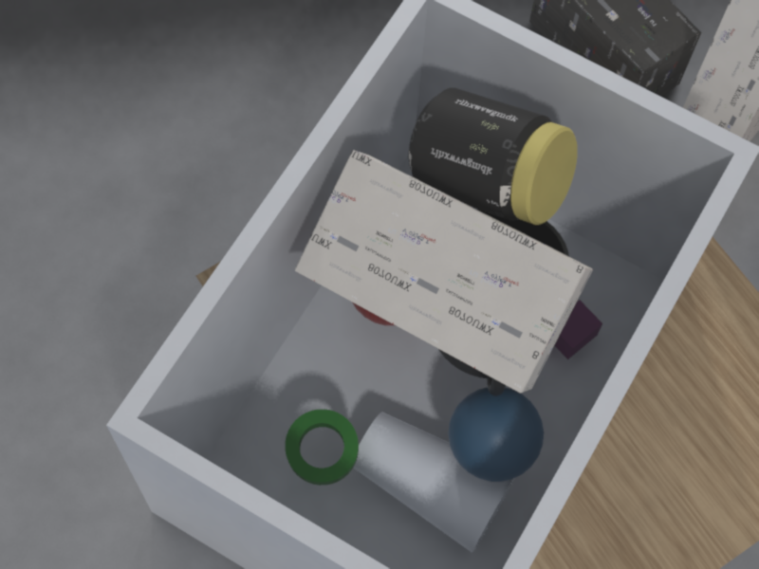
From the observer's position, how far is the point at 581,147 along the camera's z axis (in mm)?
1030

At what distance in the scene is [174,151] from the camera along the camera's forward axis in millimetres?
1169

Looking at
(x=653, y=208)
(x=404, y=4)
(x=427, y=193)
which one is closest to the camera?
(x=427, y=193)

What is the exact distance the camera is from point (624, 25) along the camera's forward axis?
1.13 metres

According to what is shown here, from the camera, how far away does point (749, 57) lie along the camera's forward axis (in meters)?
1.02

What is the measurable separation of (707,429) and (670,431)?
0.03 meters

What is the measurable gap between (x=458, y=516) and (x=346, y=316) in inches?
7.82

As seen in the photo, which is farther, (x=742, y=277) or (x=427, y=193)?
(x=742, y=277)

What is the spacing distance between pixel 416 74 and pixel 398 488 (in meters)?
0.31

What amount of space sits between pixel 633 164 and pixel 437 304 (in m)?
0.20

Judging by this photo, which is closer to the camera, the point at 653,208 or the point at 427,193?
the point at 427,193

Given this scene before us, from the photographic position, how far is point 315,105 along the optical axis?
46.83 inches

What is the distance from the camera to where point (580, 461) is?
2.780 ft

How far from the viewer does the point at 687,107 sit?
1.12 meters

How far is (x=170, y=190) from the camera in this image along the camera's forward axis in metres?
1.16

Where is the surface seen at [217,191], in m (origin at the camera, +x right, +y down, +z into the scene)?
(-0.133, -0.077, 1.156)

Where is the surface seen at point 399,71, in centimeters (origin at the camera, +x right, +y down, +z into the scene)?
(1.5, -15.2, 100.5)

